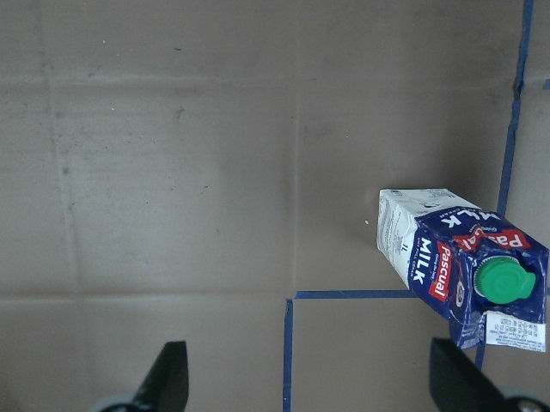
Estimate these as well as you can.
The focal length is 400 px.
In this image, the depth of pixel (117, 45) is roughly 39.8 centimeters.
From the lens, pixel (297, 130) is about 42.2 centimeters away.
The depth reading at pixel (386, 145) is 42.8 centimeters.
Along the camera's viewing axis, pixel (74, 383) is 48.6 centimeters out.
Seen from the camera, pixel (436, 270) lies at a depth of 30.7 centimeters.
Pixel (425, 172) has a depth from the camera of 43.6 centimeters.
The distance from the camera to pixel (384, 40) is 40.3 centimeters.
